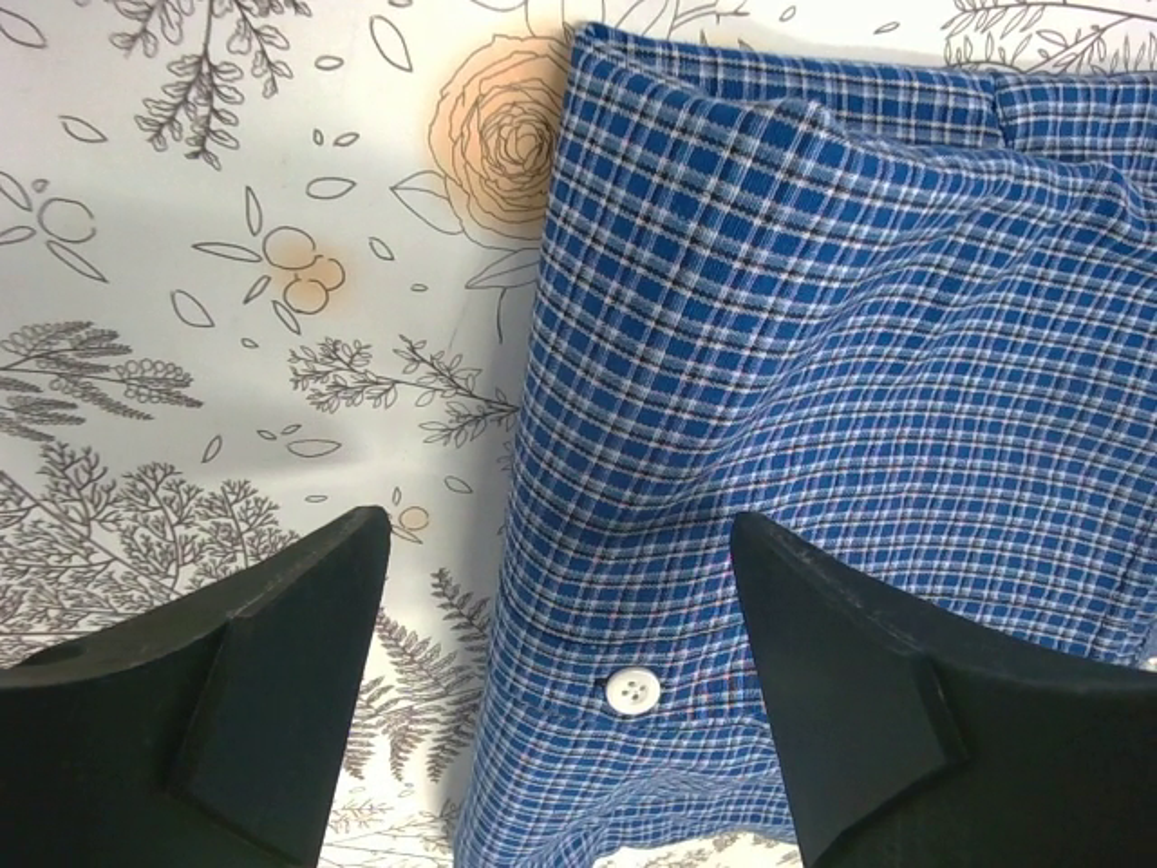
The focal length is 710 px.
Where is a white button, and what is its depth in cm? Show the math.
Position in the image: (631, 691)
Edge pixels: (608, 703), (657, 678)
Span in the image = √((657 - 608)² + (703 - 678)²) = 55 px
Actual span ≈ 1.3 cm
Depth = focal length · actual span / span in the image = 710 · 1.3 / 55 = 16.8 cm
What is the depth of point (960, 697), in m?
0.07
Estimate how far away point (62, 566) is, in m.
0.16
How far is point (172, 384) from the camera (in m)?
0.14
